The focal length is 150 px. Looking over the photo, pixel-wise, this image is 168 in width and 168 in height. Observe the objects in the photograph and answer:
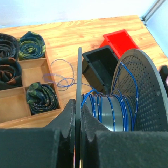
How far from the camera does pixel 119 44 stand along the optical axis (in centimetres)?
65.1

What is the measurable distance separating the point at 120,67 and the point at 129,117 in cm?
7.5

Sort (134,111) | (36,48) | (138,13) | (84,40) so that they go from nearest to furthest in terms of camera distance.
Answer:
(134,111), (36,48), (84,40), (138,13)

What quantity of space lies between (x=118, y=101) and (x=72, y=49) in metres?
0.445

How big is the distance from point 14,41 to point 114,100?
373 millimetres

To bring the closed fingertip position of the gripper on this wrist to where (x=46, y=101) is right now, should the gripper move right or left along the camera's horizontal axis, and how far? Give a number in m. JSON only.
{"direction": "left", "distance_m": 0.094}

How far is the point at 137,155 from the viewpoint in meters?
0.031

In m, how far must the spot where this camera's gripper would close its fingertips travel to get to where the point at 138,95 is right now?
0.061

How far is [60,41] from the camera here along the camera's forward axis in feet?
1.909

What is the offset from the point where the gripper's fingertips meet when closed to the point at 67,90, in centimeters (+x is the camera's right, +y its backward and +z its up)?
(-5.0, -35.3, 0.0)

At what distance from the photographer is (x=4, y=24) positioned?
0.520 m

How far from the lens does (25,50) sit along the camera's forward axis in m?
0.470

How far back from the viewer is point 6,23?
52.0 cm

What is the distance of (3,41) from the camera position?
0.439 m

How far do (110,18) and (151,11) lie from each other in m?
0.260

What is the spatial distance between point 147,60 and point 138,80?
24mm

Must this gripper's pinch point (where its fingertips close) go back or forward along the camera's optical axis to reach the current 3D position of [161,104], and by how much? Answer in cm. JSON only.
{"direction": "back", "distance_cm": 3.5}

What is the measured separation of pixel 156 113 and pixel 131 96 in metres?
0.050

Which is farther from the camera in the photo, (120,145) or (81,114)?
(81,114)

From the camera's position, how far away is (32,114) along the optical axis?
1.287 feet

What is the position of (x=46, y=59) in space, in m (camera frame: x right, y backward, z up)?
(-0.118, -0.471, 0.077)

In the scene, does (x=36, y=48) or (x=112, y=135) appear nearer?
(x=112, y=135)

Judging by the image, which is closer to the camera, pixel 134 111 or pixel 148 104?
pixel 148 104

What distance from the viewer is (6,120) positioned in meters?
0.398

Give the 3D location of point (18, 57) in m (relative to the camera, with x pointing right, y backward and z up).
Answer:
(-0.194, -0.440, 0.079)

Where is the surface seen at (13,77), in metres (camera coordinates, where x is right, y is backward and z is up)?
(-0.203, -0.424, 0.020)

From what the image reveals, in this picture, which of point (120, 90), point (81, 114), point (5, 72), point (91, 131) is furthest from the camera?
point (5, 72)
